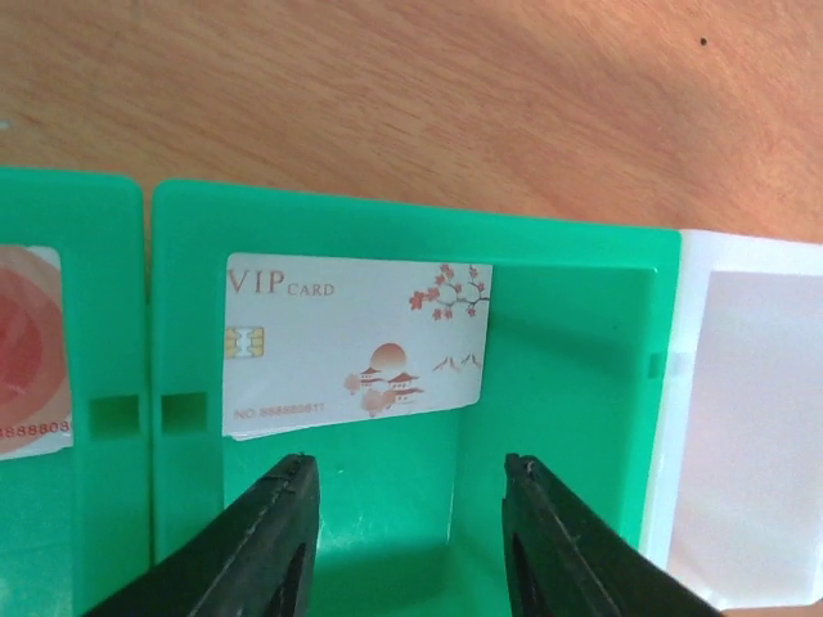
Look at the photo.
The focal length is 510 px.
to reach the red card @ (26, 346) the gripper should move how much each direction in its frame 95 mm to the left, then 9 mm up, then 33 mm forward
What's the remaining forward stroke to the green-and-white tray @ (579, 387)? 51 mm
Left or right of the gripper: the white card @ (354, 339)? Left
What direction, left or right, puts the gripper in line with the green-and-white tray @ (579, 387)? Right
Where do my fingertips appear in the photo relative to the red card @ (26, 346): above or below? Below
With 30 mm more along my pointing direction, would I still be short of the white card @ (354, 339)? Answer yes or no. Yes
